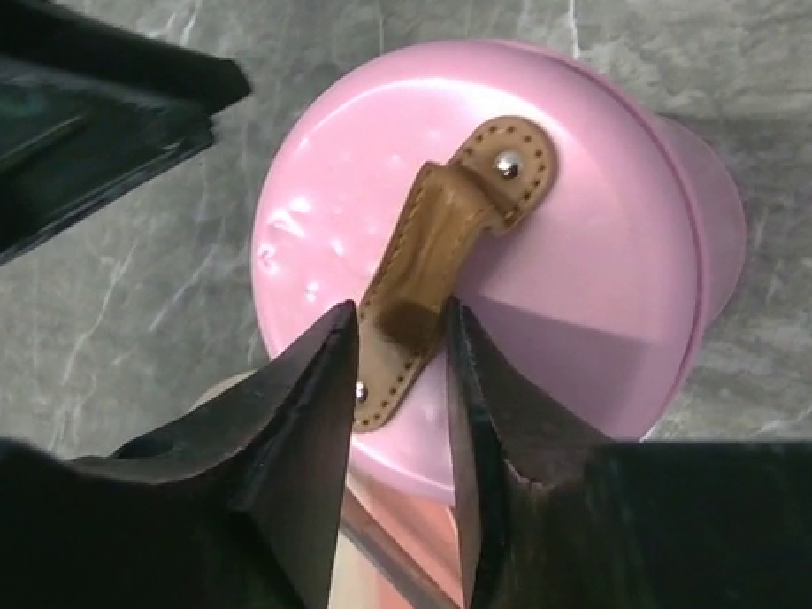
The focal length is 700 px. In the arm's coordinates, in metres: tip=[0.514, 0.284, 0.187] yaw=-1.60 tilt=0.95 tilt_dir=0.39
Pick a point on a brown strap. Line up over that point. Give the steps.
Brown strap: pixel (503, 170)
Going straight down, the gripper lands at: (398, 320)
Gap right in the image ≈ 0.022 m
Gap up in the image ≈ 0.031 m
Image right, in the arm's axes = (cos(yaw), sin(yaw)) = (cos(-1.60), sin(-1.60)) = (-0.029, -1.000)
Image up, in the arm's axes = (-sin(yaw), cos(yaw)) = (1.000, -0.029)
Move = gap right × image right + gap up × image up = 0.022 × (-0.029, -1.000) + 0.031 × (1.000, -0.029) = (0.030, -0.023) m
Goal = tip + move = (0.514, 0.284) + (0.030, -0.023) = (0.544, 0.261) m
Length of the move = √(0.030² + (-0.023)²) = 0.038 m
Lined up before moving (within 0.02 m)? 0.038 ≥ 0.02, so no
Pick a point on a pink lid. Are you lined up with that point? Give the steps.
Pink lid: pixel (597, 300)
Going straight down, the gripper lands at: (398, 320)
Gap right in the image ≈ 0.039 m
Gap up in the image ≈ 0.005 m
Image right, in the arm's axes = (cos(yaw), sin(yaw)) = (cos(-1.60), sin(-1.60)) = (-0.029, -1.000)
Image up, in the arm's axes = (-sin(yaw), cos(yaw)) = (1.000, -0.029)
Move = gap right × image right + gap up × image up = 0.039 × (-0.029, -1.000) + 0.005 × (1.000, -0.029) = (0.004, -0.039) m
Goal = tip + move = (0.514, 0.284) + (0.004, -0.039) = (0.518, 0.245) m
Length of the move = √(0.004² + (-0.039)²) = 0.039 m
Lined up (within 0.02 m)? 0.039 ≥ 0.02, so no
